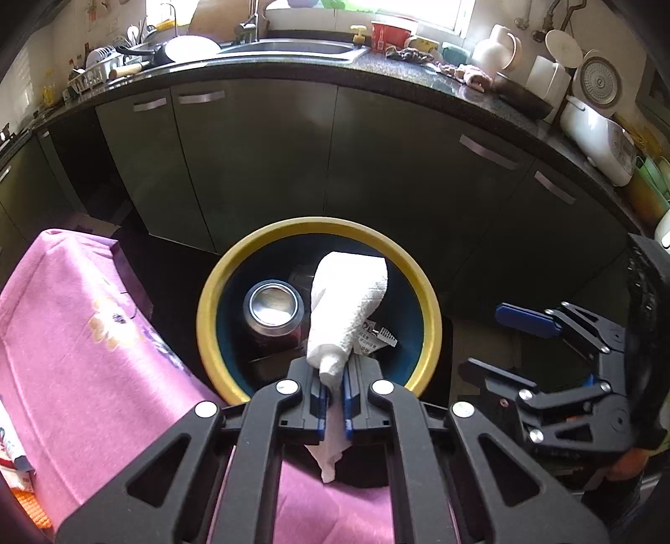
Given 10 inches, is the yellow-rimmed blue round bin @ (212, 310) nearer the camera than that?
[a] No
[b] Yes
[b]

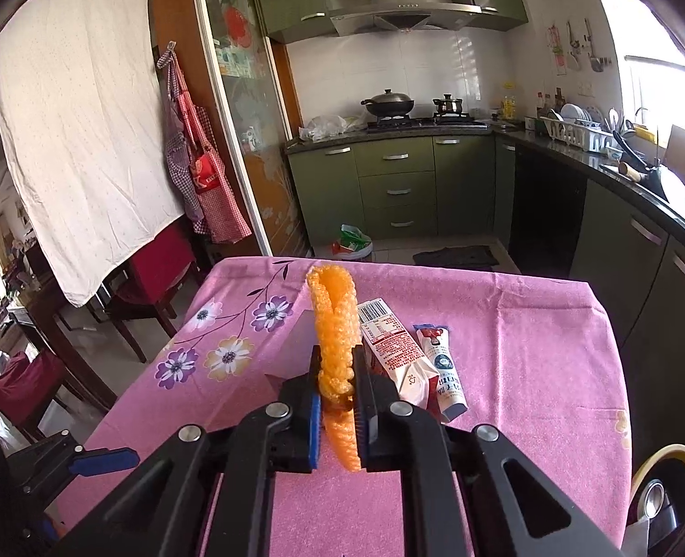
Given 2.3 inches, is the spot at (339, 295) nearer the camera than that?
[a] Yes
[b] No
[b]

